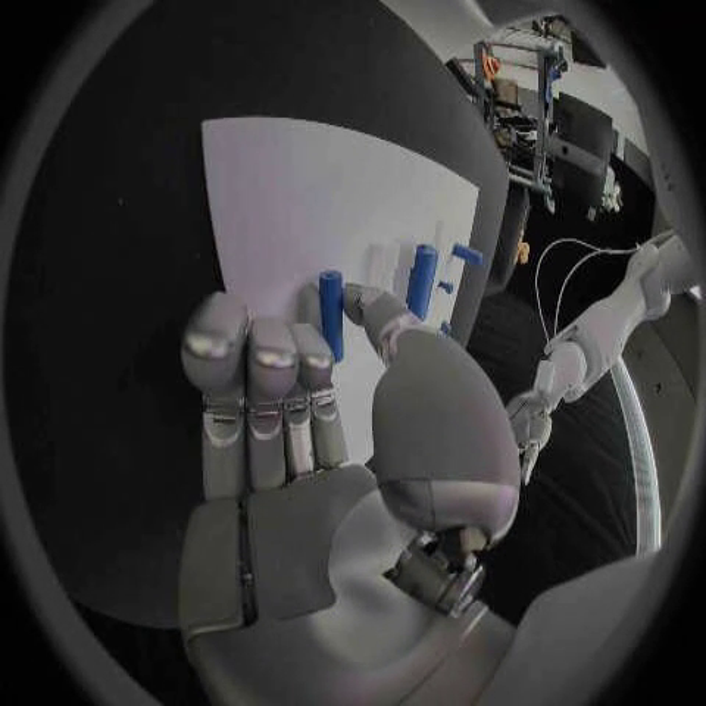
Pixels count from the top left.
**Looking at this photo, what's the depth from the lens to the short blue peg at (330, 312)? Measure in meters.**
0.13 meters

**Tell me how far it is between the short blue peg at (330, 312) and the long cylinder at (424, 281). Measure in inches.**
4 inches

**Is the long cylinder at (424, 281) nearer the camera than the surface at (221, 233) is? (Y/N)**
N

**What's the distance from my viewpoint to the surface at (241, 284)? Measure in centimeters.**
10 centimeters

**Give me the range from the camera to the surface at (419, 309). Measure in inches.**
7 inches

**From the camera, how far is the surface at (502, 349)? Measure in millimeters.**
1413 millimeters

